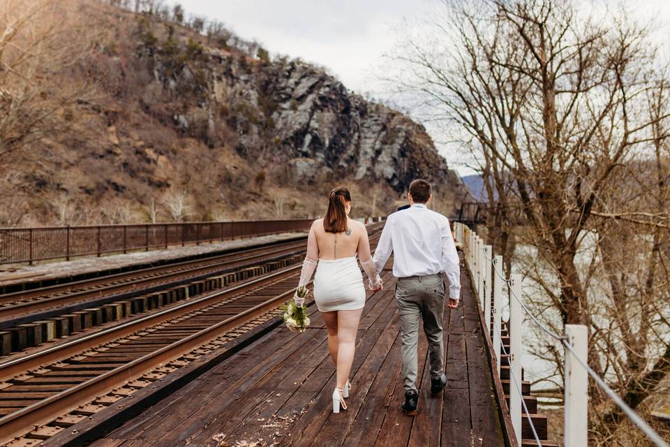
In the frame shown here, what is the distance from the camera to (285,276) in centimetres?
1841

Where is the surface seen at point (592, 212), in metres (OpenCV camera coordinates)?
(7.66, -0.32, 16.30)

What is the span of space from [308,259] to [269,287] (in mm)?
10888

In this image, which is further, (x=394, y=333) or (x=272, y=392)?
(x=394, y=333)

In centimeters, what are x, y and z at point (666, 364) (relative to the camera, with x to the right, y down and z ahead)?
(1001, 425, 1655)

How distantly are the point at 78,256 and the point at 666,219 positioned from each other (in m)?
20.4

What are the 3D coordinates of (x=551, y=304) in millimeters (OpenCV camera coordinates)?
(7920, 2955, 20062)

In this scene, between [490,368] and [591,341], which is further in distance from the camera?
[591,341]

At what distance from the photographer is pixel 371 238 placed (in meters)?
36.3

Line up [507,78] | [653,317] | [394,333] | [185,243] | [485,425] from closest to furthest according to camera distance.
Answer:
1. [485,425]
2. [394,333]
3. [653,317]
4. [507,78]
5. [185,243]

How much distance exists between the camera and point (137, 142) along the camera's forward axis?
261 feet

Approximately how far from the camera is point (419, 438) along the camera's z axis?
4.46m

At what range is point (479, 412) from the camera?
16.7ft

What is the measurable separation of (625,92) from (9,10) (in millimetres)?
25190

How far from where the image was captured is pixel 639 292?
16594 mm

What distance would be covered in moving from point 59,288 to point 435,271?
13.1 m

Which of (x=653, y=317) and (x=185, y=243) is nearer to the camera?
(x=653, y=317)

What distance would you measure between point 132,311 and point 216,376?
677cm

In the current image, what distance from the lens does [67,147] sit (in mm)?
69188

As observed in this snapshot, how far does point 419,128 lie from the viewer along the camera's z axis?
93.0 ft

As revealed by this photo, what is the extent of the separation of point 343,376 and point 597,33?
54.1 feet

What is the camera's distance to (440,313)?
5211 mm

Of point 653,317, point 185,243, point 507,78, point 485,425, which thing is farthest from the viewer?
point 185,243
